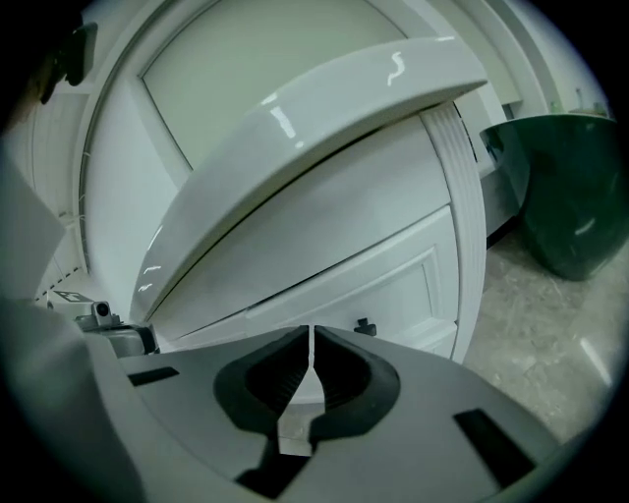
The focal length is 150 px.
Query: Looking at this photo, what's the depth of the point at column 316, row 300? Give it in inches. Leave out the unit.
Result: 6.9
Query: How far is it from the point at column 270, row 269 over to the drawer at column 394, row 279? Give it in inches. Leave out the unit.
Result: 5.6
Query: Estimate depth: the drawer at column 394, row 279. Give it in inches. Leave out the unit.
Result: 6.3
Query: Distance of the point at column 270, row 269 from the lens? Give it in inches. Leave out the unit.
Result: 6.4
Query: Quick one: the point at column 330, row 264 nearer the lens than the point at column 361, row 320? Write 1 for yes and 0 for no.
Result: 1
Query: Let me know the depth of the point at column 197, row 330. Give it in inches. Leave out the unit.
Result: 9.6
